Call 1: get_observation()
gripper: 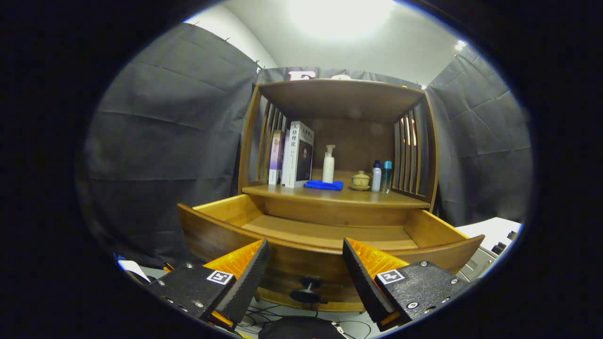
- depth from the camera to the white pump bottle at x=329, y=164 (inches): 23.9
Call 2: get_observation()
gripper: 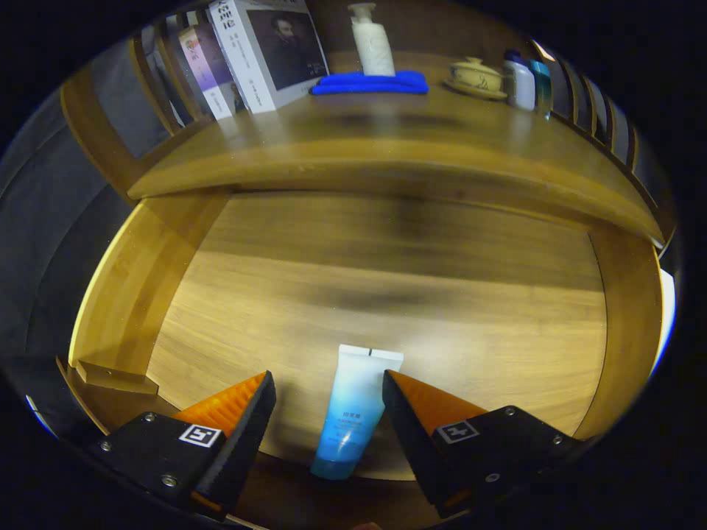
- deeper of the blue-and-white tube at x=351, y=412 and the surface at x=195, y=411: blue-and-white tube at x=351, y=412
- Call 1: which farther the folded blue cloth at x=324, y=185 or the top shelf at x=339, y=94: folded blue cloth
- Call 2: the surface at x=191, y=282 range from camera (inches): 8.5
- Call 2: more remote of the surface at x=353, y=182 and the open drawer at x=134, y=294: surface at x=353, y=182
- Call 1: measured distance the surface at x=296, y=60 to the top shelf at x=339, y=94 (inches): 80.5
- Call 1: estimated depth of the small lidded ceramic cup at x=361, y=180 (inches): 22.0
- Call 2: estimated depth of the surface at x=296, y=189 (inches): 10.8
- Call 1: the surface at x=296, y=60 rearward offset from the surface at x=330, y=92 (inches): 47.6
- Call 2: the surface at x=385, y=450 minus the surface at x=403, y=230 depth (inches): -4.2
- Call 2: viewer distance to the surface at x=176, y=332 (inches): 7.2
